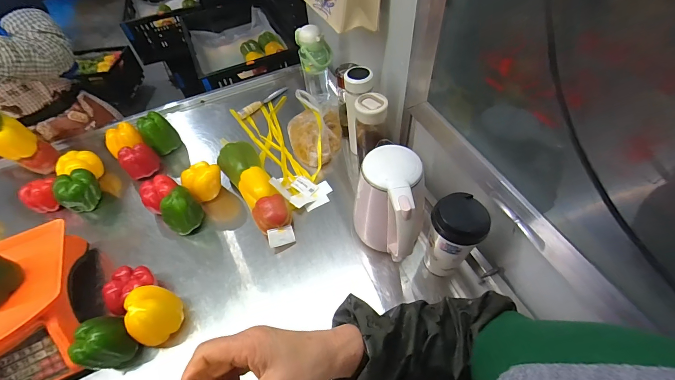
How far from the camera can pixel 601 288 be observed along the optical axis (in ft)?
1.31

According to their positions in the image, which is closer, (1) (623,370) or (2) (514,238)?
(1) (623,370)

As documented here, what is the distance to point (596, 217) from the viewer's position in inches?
16.40

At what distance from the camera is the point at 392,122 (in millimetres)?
837

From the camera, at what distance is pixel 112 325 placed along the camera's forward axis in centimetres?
55.1

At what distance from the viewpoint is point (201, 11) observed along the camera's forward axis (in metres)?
1.72

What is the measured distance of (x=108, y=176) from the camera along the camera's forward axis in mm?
920

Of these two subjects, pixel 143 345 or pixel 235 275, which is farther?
pixel 235 275

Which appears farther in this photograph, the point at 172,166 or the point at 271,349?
the point at 172,166

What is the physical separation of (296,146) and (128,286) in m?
0.50

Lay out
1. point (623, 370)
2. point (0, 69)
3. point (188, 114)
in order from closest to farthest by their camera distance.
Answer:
point (623, 370), point (0, 69), point (188, 114)

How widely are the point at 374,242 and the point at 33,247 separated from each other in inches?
26.59

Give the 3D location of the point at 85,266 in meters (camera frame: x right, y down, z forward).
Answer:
(-0.590, 0.180, 0.729)

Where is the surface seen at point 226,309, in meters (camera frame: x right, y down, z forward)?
(-0.224, 0.242, 0.630)

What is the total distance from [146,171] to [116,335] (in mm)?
458

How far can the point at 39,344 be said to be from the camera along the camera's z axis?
55.2cm

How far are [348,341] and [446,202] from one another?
29.3 cm

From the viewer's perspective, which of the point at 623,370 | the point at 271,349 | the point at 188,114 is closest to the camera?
the point at 623,370

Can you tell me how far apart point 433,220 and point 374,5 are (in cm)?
45.1

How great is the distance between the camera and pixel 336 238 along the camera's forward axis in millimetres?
711

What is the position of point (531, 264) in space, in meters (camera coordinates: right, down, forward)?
(0.352, 0.135, 0.567)

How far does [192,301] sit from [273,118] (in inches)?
22.65

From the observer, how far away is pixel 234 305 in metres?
0.63
